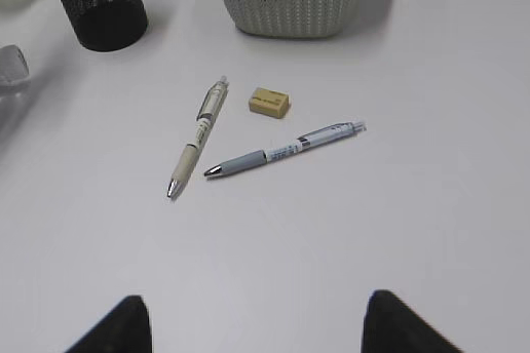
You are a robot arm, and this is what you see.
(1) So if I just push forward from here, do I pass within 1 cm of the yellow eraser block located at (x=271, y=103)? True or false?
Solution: False
